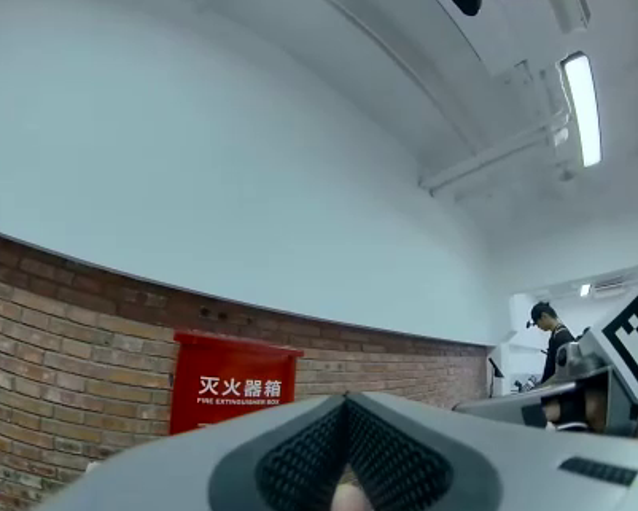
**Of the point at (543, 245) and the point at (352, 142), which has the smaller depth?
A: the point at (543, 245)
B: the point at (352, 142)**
B

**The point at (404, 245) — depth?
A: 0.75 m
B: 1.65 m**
B

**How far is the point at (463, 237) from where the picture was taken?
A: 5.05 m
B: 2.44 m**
B

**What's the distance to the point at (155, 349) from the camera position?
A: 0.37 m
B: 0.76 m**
B

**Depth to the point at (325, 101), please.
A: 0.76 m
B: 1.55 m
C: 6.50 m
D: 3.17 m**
B

